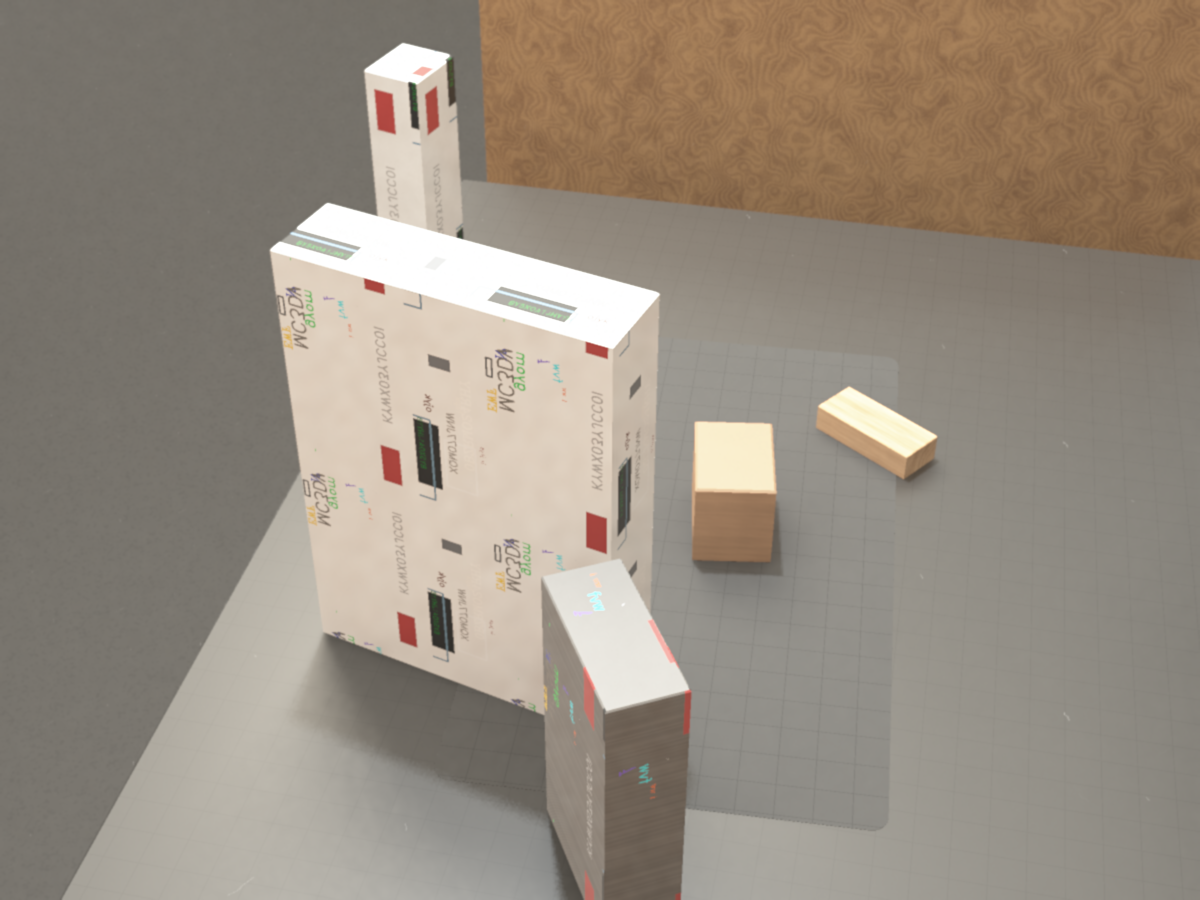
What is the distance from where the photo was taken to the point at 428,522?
35.48 inches

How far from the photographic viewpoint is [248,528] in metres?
2.00

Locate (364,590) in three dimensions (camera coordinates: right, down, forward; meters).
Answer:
(-0.134, 0.080, 0.961)

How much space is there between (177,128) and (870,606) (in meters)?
2.06

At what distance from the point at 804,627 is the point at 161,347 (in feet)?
4.89

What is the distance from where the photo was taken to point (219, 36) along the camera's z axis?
3.06 metres

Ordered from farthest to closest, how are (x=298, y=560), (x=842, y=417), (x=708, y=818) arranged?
(x=842, y=417) → (x=298, y=560) → (x=708, y=818)

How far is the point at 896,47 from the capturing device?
1392mm

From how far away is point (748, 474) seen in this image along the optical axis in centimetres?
102.7

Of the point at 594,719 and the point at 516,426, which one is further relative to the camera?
the point at 516,426

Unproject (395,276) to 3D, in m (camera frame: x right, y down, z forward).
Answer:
(-0.099, -0.084, 0.818)

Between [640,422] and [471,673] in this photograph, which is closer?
[640,422]

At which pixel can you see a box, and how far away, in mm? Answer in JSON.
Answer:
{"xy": [462, 439], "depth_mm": 852}

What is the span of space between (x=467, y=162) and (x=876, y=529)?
1.74m

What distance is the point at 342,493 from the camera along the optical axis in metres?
0.92

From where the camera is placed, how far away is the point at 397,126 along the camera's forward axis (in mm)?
1142

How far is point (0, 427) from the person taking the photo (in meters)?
2.15

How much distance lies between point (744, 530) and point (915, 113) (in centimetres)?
54.2
